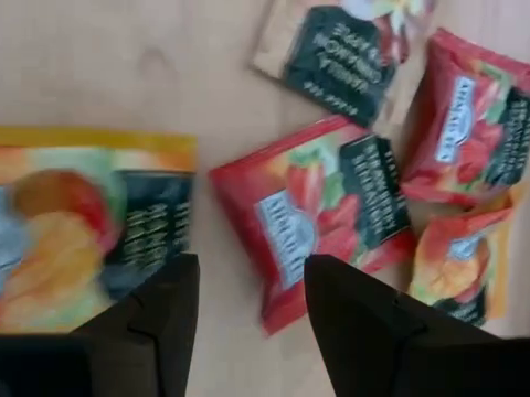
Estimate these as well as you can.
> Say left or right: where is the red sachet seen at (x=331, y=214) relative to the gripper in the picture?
right
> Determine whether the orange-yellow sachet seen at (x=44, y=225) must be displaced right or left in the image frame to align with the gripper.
right
